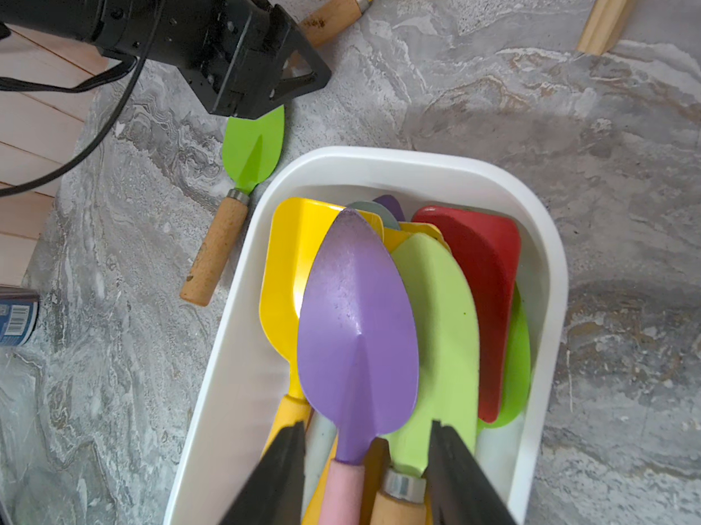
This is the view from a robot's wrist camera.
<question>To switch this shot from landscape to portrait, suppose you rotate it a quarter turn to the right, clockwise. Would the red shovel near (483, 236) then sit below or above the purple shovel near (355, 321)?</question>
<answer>Below</answer>
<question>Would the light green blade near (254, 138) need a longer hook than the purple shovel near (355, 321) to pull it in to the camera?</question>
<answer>Yes</answer>
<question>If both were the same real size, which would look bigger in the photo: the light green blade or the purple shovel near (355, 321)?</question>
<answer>The purple shovel</answer>
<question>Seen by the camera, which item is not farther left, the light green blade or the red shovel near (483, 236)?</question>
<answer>The red shovel</answer>
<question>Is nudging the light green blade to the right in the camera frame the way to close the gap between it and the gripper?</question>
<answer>Yes</answer>
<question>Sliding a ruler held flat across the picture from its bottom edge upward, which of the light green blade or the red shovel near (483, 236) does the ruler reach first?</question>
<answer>The red shovel</answer>
